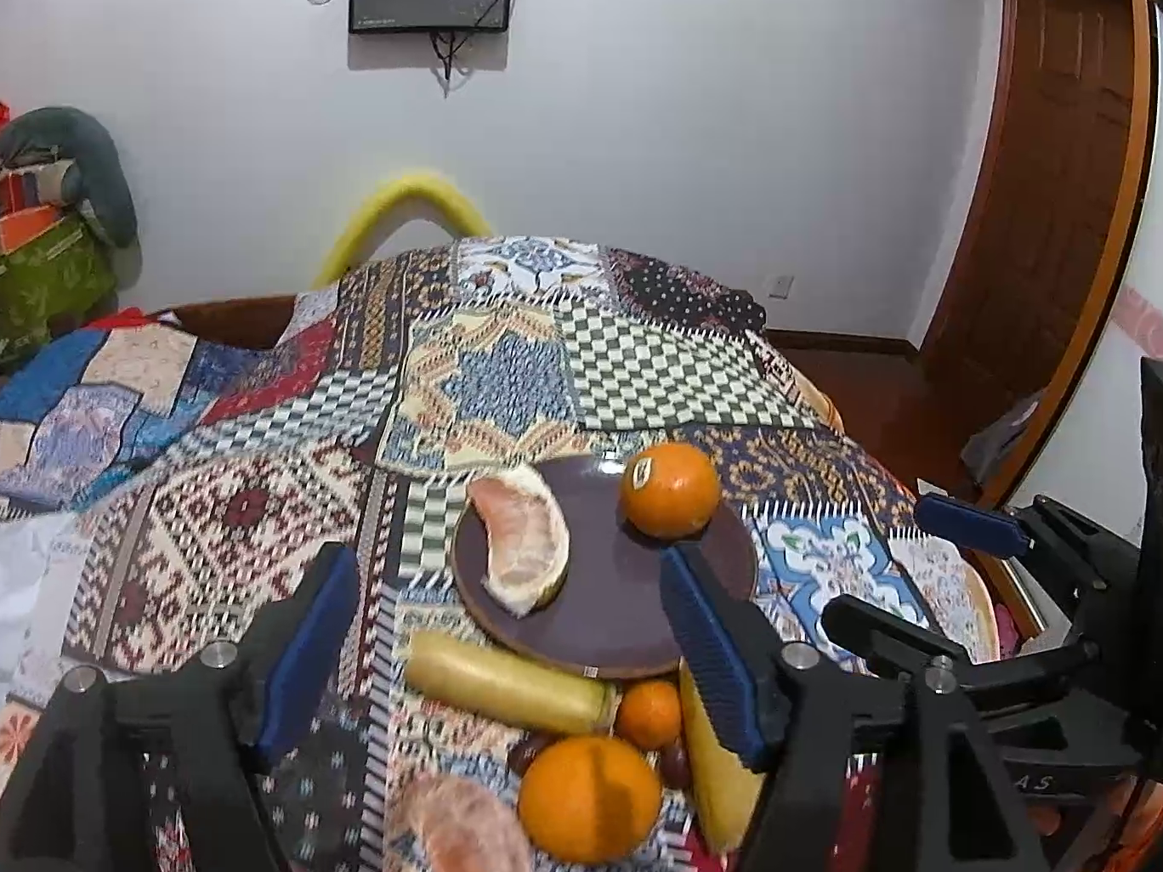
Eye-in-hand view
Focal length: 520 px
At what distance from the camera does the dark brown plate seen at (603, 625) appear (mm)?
Roughly 282 mm.
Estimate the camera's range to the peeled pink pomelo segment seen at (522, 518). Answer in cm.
Somewhere near 32.7 cm.
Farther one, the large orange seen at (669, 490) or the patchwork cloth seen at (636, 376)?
The patchwork cloth.
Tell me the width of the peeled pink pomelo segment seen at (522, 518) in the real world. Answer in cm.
Best guess: 5.0 cm.
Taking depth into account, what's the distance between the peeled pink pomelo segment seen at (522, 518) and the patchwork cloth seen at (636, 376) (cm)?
roughly 24.7 cm
